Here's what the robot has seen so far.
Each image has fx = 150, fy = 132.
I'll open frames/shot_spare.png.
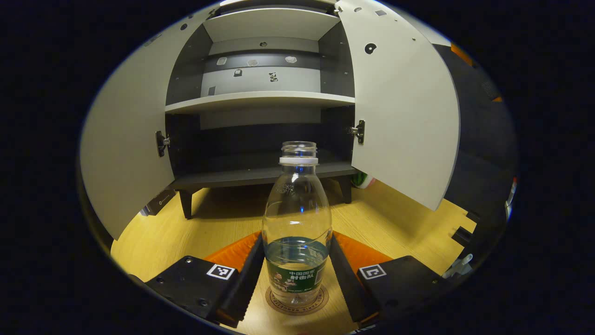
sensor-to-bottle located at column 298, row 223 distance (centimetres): 10.0
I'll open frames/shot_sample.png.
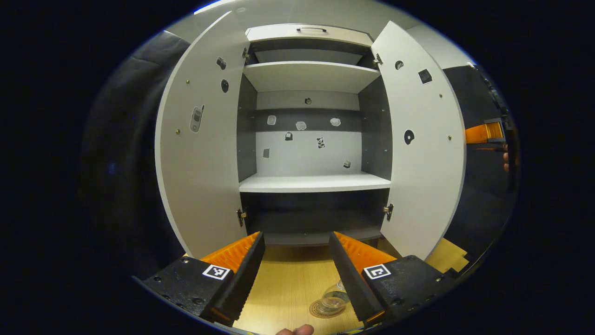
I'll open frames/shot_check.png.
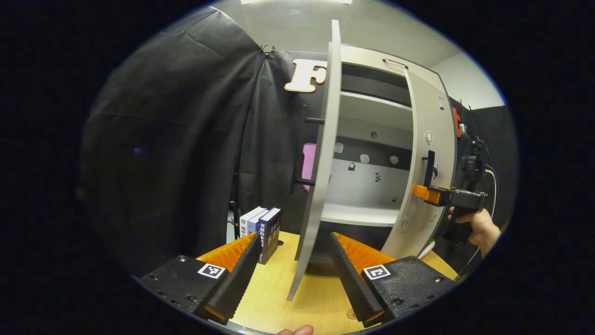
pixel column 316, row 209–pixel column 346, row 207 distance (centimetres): 42.8
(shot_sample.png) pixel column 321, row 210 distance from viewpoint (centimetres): 61.3
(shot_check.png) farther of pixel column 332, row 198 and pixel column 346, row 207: pixel column 332, row 198
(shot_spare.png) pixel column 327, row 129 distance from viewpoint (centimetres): 49.5
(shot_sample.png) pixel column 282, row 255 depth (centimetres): 46.4
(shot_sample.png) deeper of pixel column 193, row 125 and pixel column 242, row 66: pixel column 242, row 66
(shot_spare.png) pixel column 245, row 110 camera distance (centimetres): 46.0
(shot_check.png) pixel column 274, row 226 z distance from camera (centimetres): 52.5
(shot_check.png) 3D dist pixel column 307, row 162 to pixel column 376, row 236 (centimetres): 55.1
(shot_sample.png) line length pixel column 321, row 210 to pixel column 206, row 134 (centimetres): 54.5
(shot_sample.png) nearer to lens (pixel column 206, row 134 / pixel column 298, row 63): pixel column 206, row 134
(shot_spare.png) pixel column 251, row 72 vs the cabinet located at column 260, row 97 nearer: cabinet located at column 260, row 97
